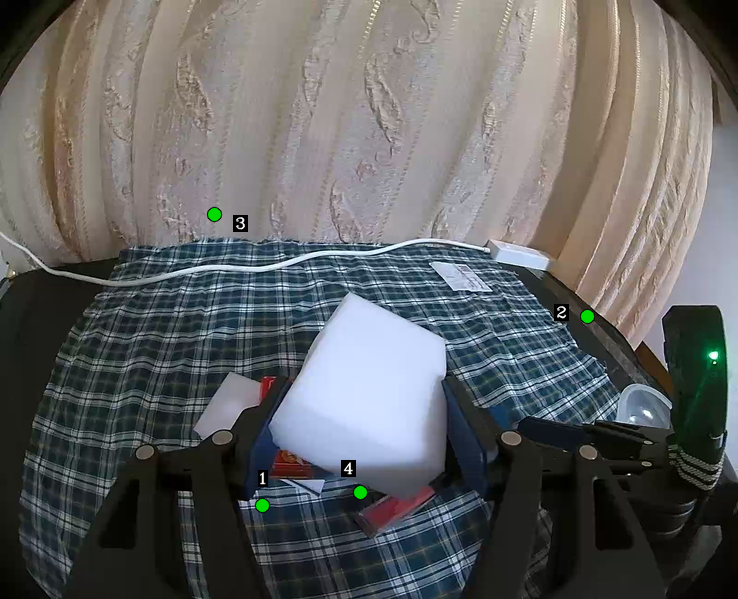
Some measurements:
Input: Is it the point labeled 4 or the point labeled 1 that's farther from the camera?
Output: The point labeled 4.
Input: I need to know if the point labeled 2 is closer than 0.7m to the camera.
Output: Yes.
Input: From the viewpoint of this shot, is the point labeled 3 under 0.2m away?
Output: No.
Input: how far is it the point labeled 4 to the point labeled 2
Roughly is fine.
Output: 0.50m.
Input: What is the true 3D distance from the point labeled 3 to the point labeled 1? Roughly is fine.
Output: 0.35m.
